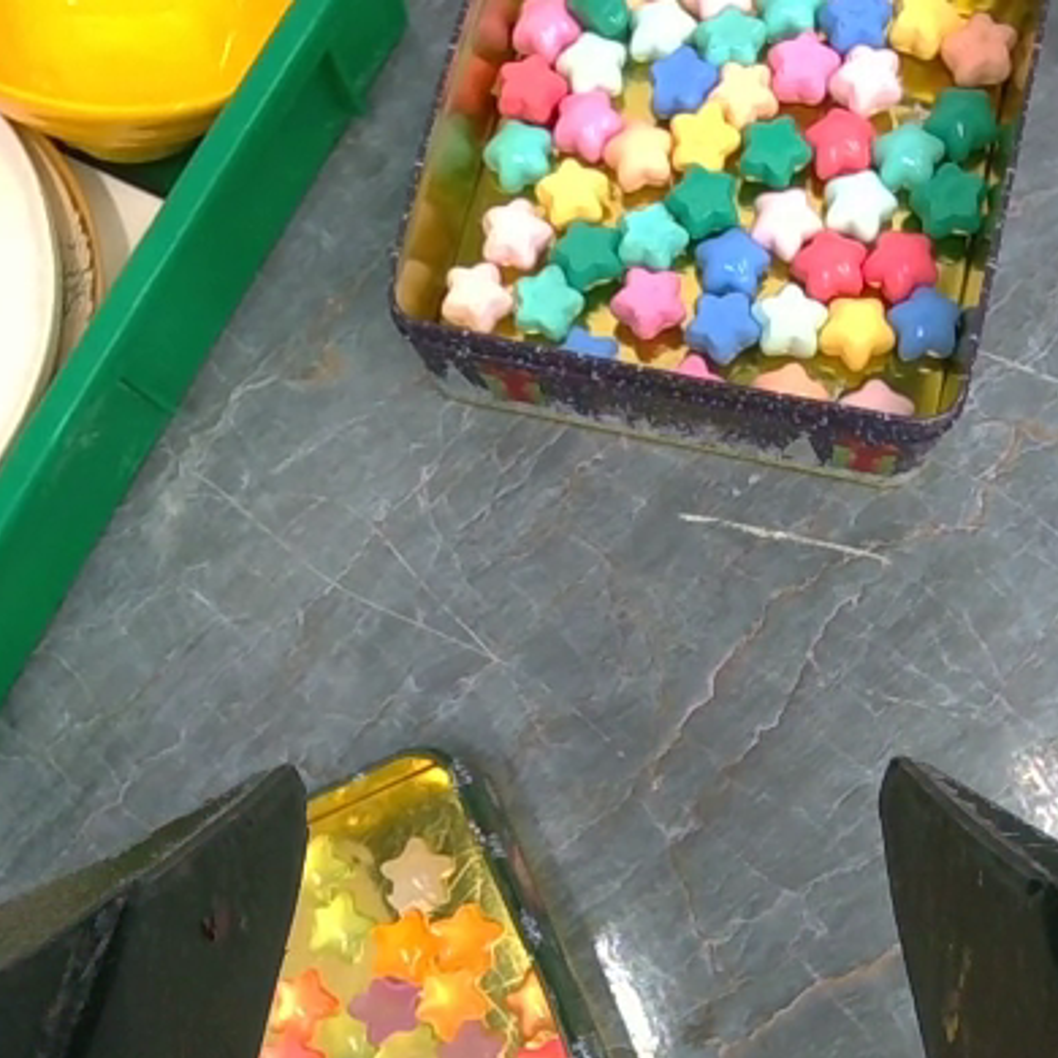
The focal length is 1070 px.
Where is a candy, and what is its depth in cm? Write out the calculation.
Position in the image: (725, 191)
Edges: (665, 206), (736, 206)
Size in pixels = 736 − 665 = 71 px
True size ≈ 2.3 cm
Distance = focal length × true size ÷ size in pixels = 1070 × 2.3 ÷ 71 = 34.7 cm
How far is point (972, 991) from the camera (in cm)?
11.3
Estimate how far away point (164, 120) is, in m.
0.316
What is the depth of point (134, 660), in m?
0.357
